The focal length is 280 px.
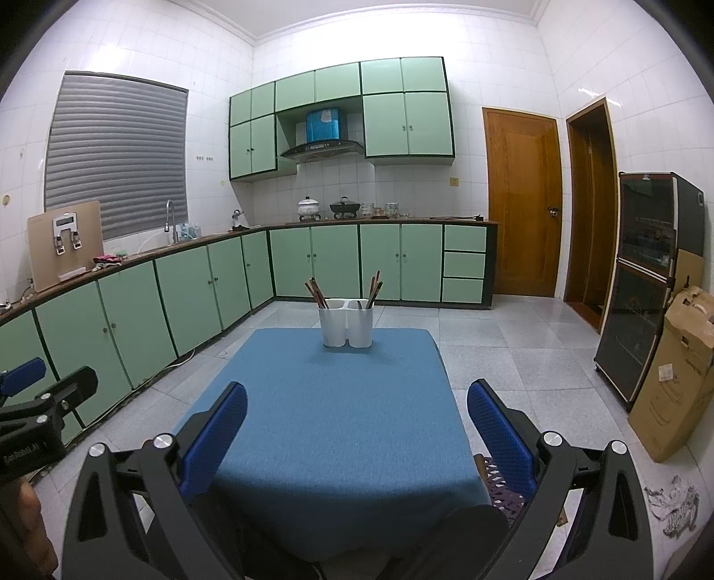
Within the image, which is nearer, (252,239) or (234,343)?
(234,343)

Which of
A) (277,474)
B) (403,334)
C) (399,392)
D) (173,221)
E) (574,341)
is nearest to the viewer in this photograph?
(277,474)

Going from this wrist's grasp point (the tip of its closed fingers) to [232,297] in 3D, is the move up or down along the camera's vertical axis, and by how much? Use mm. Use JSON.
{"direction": "up", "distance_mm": 87}

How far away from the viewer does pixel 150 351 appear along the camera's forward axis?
134.0 centimetres

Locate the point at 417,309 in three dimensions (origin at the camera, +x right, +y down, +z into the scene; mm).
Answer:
(534, 54, 2425)

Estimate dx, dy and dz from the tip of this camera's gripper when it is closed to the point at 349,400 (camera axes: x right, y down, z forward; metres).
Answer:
(-0.018, 0.172, 0.434)

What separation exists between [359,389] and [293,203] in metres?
2.87

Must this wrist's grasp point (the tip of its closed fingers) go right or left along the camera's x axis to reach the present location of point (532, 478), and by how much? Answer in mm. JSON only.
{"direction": "right", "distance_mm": 54}

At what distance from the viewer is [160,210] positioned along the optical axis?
5.974ft

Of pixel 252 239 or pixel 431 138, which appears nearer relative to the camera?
pixel 431 138

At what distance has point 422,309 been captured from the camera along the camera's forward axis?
244.4cm

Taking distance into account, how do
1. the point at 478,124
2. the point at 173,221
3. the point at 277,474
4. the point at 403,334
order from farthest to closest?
the point at 478,124, the point at 173,221, the point at 403,334, the point at 277,474

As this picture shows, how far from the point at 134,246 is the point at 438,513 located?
2418mm

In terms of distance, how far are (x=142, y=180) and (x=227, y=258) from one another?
1077 millimetres

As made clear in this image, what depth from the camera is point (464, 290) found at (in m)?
2.32

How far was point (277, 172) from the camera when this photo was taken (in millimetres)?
2641

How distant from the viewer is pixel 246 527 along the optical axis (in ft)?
1.21

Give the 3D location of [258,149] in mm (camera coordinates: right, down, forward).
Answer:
(-1051, -1634, 2429)

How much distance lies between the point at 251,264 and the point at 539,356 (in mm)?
2483

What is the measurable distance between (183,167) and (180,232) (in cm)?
64.4

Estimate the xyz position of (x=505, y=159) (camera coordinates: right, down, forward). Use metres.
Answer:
(1.545, -1.509, 2.260)

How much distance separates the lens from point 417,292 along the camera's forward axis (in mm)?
2442

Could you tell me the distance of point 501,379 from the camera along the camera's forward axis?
1.37 metres

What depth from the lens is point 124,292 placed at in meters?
1.15

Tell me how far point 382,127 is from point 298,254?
1460mm

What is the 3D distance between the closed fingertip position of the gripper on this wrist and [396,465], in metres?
0.35

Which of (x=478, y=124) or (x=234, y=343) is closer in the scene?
(x=234, y=343)
